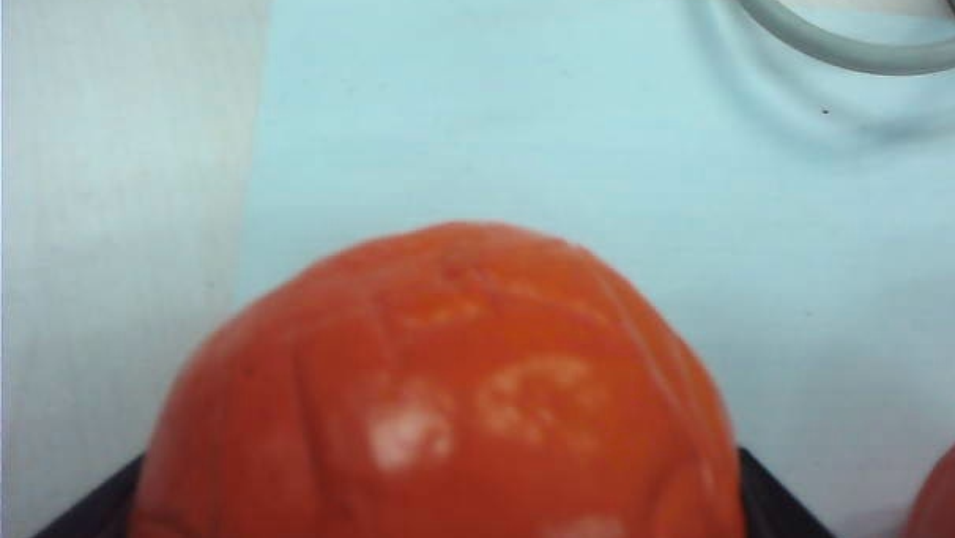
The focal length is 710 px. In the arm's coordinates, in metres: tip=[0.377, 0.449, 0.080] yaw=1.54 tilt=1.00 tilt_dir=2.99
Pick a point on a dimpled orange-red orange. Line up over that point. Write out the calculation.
Dimpled orange-red orange: pixel (457, 392)
Spot straight below the gripper: (446, 456)
Error right in the picture ≈ -0.003 m
Error up in the picture ≈ 0.003 m
Picture right, in the arm's axes = (cos(yaw), sin(yaw)) = (cos(1.54), sin(1.54)) = (0.031, 1.000)
Picture up, in the arm's axes = (-sin(yaw), cos(yaw)) = (-1.000, 0.031)
Move = error right × picture right + error up × picture up = -0.003 × (0.031, 1.000) + 0.003 × (-1.000, 0.031) = (-0.003, -0.003) m
Target = tip + move = (0.377, 0.449) + (-0.003, -0.003) = (0.374, 0.446) m
Distance to move = √((-0.003)² + (-0.003)²) = 0.004 m
Already lined up (within 0.02 m)? 0.004 < 0.02, so yes
